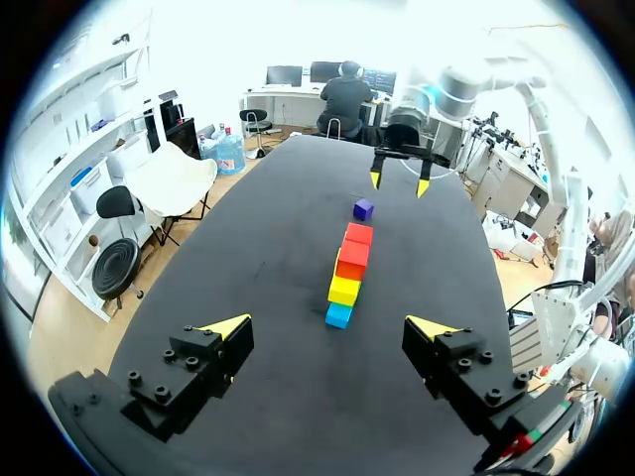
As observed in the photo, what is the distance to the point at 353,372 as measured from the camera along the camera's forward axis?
0.24m

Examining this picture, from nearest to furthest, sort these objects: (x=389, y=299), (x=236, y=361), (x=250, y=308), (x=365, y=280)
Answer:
(x=236, y=361) → (x=250, y=308) → (x=389, y=299) → (x=365, y=280)

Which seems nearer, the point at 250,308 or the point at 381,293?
the point at 250,308

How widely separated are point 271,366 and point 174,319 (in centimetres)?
17.5

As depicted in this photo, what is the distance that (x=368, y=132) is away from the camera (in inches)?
77.78

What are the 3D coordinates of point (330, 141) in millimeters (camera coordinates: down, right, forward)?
(-392, 14, 744)

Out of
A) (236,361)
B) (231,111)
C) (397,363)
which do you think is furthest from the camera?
(231,111)

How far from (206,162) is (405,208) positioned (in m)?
1.26

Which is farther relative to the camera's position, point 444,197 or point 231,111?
point 231,111

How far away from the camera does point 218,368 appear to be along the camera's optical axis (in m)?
0.06

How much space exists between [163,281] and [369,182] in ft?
1.78

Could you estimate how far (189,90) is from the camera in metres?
1.27

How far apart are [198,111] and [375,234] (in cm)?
224.8

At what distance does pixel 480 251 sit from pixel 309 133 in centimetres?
298.9

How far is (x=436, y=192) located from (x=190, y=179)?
1350mm

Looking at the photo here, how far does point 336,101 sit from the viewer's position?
1636 mm

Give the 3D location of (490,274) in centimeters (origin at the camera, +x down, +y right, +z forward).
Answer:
(7.3, 37.4, 36.7)

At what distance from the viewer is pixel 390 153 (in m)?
0.42

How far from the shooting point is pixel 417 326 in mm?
89

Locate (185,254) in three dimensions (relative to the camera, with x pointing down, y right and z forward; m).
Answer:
(0.023, -0.273, 0.335)

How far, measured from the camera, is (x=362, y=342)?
0.881 feet

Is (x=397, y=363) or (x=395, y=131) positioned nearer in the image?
(x=397, y=363)

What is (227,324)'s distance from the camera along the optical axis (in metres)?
0.09
